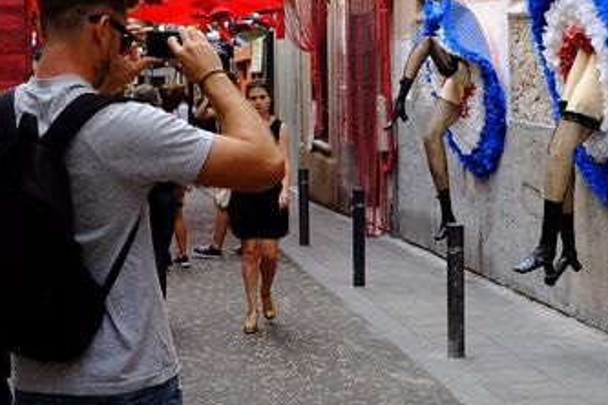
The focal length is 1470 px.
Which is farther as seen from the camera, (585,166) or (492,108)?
(492,108)

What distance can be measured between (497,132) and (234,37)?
10.6 meters

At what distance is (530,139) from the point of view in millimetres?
12363

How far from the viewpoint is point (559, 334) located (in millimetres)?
10736

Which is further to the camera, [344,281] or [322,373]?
[344,281]

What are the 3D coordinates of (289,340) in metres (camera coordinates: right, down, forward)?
(-0.10, 1.01, 10.80)

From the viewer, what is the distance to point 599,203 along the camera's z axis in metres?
10.6

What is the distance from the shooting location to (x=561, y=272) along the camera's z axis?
10.5 metres

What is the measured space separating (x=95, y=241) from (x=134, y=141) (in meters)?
0.25

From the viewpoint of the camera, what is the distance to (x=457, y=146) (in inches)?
551

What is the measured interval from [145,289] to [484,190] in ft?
34.6

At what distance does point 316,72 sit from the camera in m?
23.5

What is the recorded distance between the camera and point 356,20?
20015mm

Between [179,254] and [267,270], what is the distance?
13.6 ft

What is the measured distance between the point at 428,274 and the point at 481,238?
822 millimetres

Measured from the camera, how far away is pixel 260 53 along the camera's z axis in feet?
107

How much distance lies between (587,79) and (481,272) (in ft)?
14.6

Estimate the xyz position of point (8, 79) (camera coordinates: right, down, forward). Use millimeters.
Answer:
(-3497, -1468, 17772)

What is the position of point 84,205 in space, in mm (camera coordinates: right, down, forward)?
(-493, 5, 3377)

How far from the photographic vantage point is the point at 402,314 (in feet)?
39.1

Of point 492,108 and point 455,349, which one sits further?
point 492,108
